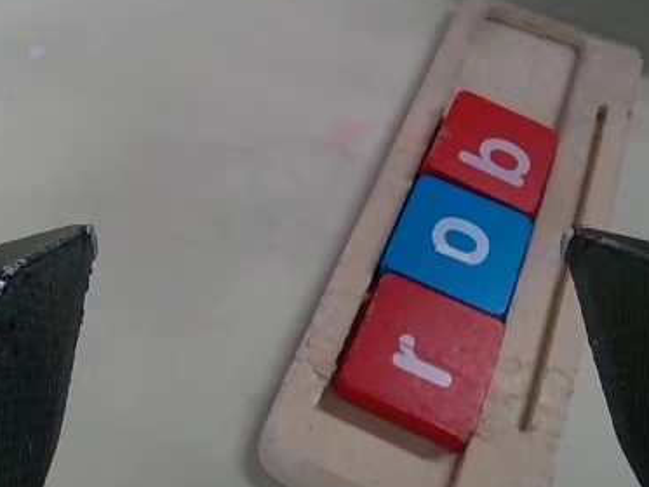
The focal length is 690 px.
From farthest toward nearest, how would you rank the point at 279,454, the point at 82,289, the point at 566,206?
the point at 566,206, the point at 279,454, the point at 82,289

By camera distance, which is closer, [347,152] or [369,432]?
[369,432]

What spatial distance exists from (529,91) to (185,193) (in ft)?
0.350

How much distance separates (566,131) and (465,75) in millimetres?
33

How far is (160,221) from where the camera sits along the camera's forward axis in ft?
0.558

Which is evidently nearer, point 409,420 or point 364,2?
point 409,420

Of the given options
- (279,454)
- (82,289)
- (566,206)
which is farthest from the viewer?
(566,206)

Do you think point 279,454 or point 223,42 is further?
point 223,42

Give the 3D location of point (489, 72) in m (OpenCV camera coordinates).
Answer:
(0.050, -0.052, 0.209)

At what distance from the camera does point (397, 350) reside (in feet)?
0.507

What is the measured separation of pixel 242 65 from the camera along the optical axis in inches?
7.86

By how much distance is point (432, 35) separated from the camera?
0.216m

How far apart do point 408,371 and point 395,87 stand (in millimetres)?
90

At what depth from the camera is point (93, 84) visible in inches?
7.36

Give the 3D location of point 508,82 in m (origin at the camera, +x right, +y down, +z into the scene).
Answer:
(0.055, -0.048, 0.208)

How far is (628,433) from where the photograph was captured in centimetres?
9.0

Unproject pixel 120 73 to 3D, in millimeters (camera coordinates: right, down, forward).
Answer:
(-58, -49, 191)

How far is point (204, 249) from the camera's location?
168 millimetres

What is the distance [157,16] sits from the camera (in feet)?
0.665

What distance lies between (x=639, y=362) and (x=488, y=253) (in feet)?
0.277

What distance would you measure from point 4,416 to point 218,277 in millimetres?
97

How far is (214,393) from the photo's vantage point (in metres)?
0.151

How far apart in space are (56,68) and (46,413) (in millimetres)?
134
